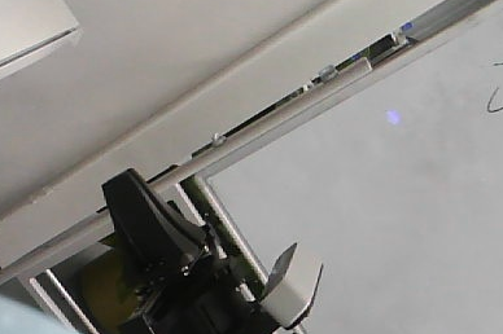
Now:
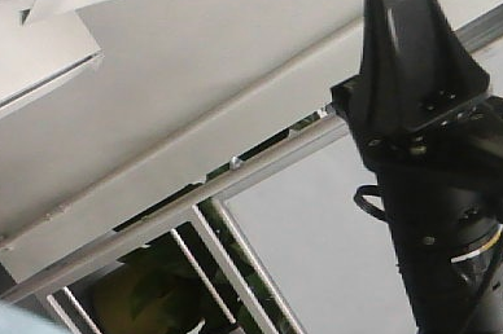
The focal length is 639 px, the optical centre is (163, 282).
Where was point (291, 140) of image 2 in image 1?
[275, 115]
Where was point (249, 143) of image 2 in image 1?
[236, 120]
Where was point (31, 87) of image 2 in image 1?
[5, 60]
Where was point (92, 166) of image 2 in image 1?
[75, 146]
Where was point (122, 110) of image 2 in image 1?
[104, 88]
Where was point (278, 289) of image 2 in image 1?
[264, 268]
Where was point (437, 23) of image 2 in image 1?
moved
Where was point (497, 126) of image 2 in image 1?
moved
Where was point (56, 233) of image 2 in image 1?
[40, 216]
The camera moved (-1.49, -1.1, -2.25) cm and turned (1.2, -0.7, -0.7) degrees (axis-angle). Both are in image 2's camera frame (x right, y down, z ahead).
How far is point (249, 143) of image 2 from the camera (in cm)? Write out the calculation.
Same point in image 1: (236, 120)
Lens distortion: small
Corrected for the turn = (236, 120) rotated by (-1.2, 0.7, 0.7) degrees = (245, 135)
Shift in y = 135 - 143 = -8 px, too small to triangulate
Depth ≈ 144.0 cm
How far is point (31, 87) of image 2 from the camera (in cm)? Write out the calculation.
Same point in image 1: (5, 60)
Lens distortion: small
Corrected for the turn = (5, 60) rotated by (-1.2, 0.7, 0.7) degrees = (17, 74)
Shift in x = 17 - 31 = -14 px
Pixels from centre = 17 - 163 = -146 px
Depth = (focal length * move right - pixels from centre * move ahead) / shift = (639 * (-1.49) - (-146) * (-2.25)) / (-14) = (-952.11 - 328.5) / (-14) = -1280.61 / (-14) = 91.5 cm
